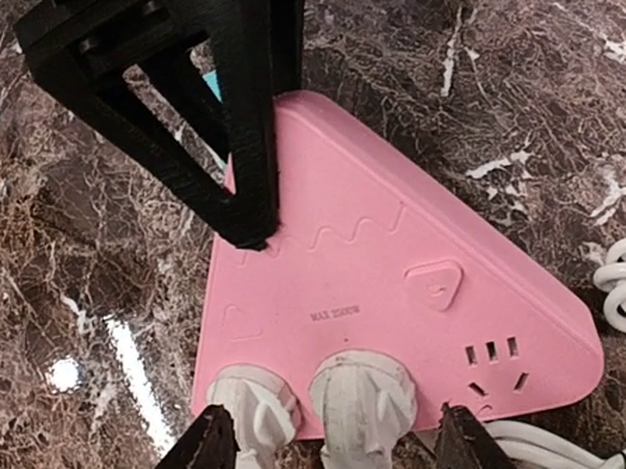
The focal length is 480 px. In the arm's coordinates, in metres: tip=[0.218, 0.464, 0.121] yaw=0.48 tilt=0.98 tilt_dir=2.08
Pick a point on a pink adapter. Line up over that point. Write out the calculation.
Pink adapter: pixel (378, 262)
Going straight down, the gripper lands at: (343, 432)
Offset right in the picture ≈ 0.010 m
Offset up in the picture ≈ 0.045 m
Picture right, in the arm's axes = (cos(yaw), sin(yaw)) = (cos(0.48), sin(0.48)) = (0.887, 0.462)
Picture up, in the arm's axes = (-sin(yaw), cos(yaw)) = (-0.462, 0.887)
Move = offset right · picture right + offset up · picture up = 0.010 · (0.887, 0.462) + 0.045 · (-0.462, 0.887) = (-0.012, 0.045) m
New position = tip + move = (0.218, 0.464) + (-0.012, 0.045) = (0.206, 0.509) m
Distance to move = √((-0.012)² + 0.045²) = 0.047 m
Lined up to begin with (within 0.02 m)? 0.047 ≥ 0.02, so no
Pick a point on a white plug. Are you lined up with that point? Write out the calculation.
White plug: pixel (363, 391)
Going straight down, the gripper lands at: (343, 432)
Offset right in the picture ≈ 0.005 m
Offset up in the picture ≈ 0.012 m
Picture right, in the arm's axes = (cos(yaw), sin(yaw)) = (cos(0.48), sin(0.48)) = (0.887, 0.462)
Picture up, in the arm's axes = (-sin(yaw), cos(yaw)) = (-0.462, 0.887)
Move = offset right · picture right + offset up · picture up = 0.005 · (0.887, 0.462) + 0.012 · (-0.462, 0.887) = (-0.001, 0.013) m
New position = tip + move = (0.218, 0.464) + (-0.001, 0.013) = (0.217, 0.477) m
Distance to move = √((-0.001)² + 0.013²) = 0.013 m
Lined up (within 0.02 m)? 0.013 < 0.02, so yes
